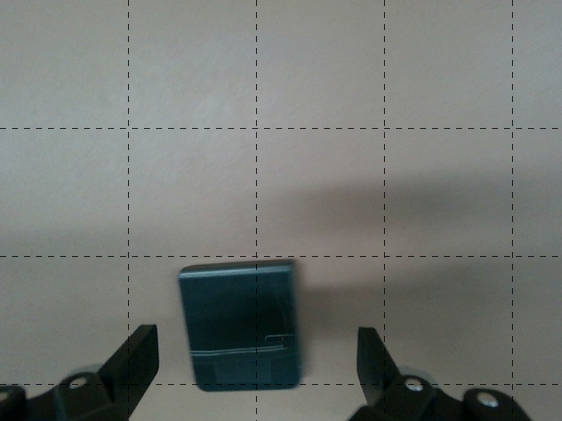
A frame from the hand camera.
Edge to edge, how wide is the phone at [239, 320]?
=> About 71 millimetres, judging by the image.
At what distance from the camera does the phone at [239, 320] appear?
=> 211 millimetres, roughly.
